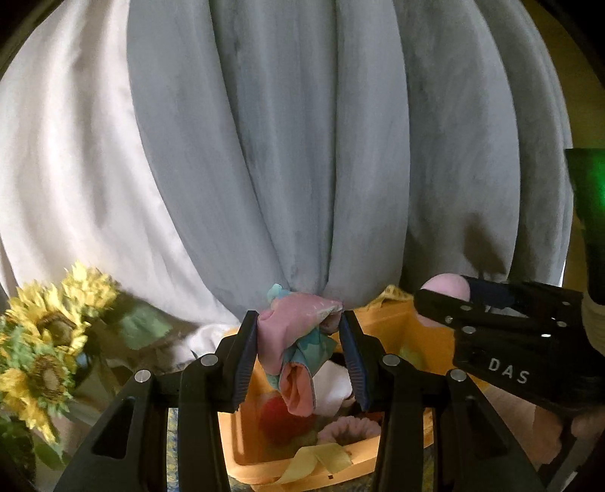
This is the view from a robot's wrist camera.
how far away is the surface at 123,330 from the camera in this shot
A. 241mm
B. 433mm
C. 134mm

A. 241mm

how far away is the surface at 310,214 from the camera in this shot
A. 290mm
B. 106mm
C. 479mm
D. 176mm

A. 290mm

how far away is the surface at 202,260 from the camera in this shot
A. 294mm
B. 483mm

A. 294mm

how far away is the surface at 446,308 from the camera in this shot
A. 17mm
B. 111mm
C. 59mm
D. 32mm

B. 111mm

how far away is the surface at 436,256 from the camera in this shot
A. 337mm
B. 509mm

A. 337mm

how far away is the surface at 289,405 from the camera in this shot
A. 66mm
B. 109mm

B. 109mm

